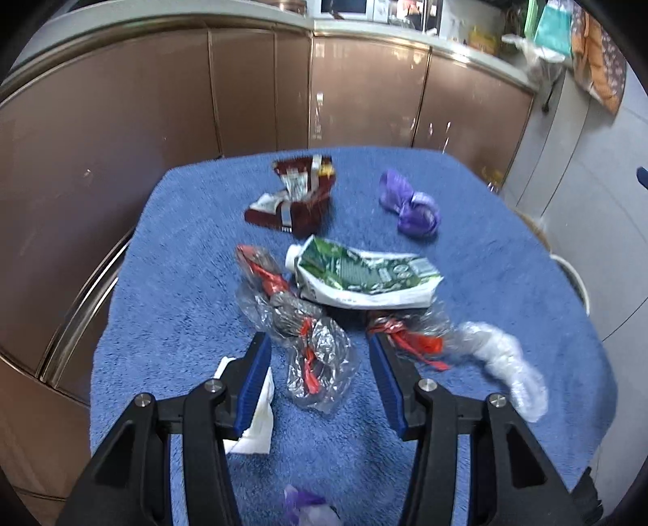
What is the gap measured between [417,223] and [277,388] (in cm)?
21.1

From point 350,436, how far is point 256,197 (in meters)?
0.280

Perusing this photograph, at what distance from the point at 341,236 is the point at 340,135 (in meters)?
0.859

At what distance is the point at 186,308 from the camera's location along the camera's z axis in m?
0.194

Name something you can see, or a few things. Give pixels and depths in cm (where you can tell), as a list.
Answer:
- blue towel-covered table (182, 283): 21.0 cm
- dark red snack packet (298, 196): 25.3 cm
- purple wrapper (411, 206): 24.8 cm
- clear plastic wad (502, 360)

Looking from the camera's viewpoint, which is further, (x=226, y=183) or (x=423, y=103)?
(x=423, y=103)

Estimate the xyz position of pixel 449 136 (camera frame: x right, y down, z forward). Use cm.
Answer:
(51.0, -53.8, 77.6)

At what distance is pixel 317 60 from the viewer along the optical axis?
0.691 meters

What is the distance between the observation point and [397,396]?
74mm

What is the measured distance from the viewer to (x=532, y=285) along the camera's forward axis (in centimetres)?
22.6

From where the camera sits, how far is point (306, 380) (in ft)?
0.479

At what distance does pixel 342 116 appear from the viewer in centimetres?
86.1

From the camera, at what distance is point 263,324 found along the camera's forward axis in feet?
0.601

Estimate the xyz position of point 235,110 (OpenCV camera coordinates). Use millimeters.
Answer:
(-198, -376, 464)

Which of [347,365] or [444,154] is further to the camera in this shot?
[444,154]

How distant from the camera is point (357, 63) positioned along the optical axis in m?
0.669

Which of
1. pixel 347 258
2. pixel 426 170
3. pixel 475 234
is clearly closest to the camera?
pixel 347 258

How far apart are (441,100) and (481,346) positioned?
93.2 centimetres
